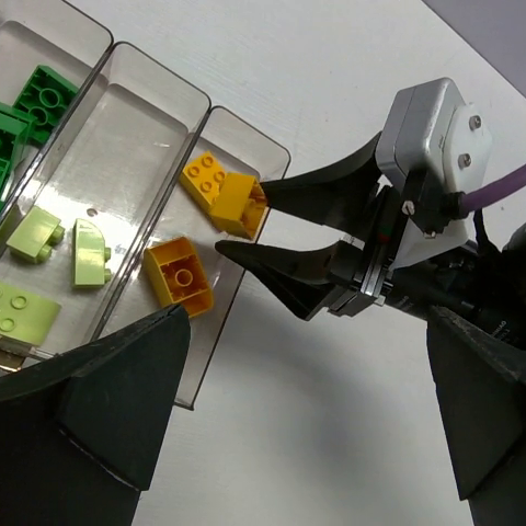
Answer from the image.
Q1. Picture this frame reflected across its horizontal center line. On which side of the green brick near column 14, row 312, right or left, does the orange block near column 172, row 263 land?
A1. right

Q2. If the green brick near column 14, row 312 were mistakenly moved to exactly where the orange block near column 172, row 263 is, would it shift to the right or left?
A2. right

